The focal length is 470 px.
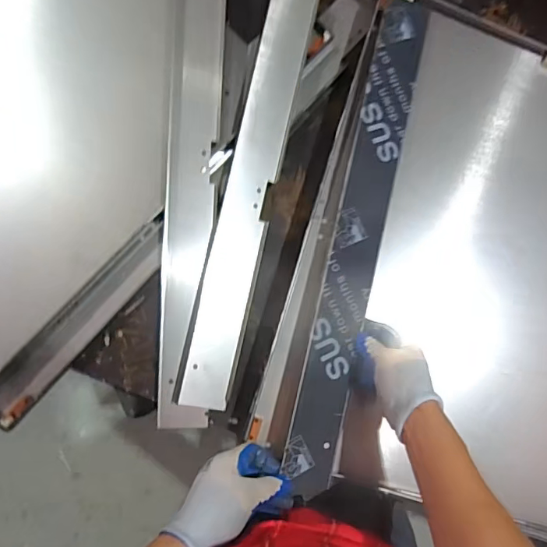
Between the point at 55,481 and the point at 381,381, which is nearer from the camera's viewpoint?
the point at 381,381

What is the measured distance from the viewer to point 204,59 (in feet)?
2.325

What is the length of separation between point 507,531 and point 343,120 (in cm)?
54.2

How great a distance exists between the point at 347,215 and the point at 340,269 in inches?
2.83

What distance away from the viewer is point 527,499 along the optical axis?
2.216ft

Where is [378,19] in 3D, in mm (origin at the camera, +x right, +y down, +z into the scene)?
(148, -341, 672)

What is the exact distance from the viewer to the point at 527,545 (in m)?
0.355

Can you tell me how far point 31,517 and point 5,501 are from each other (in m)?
0.080

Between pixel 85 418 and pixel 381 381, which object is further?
pixel 85 418

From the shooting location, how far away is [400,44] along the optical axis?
66.5cm

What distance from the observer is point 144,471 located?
1338mm

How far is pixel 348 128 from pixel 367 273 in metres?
0.204

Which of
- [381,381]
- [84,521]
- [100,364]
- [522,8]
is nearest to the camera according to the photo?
[381,381]

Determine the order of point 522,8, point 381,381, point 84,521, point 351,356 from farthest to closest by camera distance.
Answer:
point 84,521, point 522,8, point 351,356, point 381,381

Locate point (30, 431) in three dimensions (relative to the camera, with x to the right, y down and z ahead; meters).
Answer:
(-0.651, 0.440, 1.334)

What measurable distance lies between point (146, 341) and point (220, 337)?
0.350ft

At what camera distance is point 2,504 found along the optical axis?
1.322 meters

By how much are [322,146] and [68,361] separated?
0.474m

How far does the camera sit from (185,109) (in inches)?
27.47

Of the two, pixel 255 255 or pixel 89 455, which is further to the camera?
pixel 89 455

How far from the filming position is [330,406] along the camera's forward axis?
1.891 feet

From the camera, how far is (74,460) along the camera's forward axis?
1.346 m

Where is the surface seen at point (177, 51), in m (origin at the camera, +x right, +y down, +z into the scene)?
(-0.122, -0.293, 0.702)
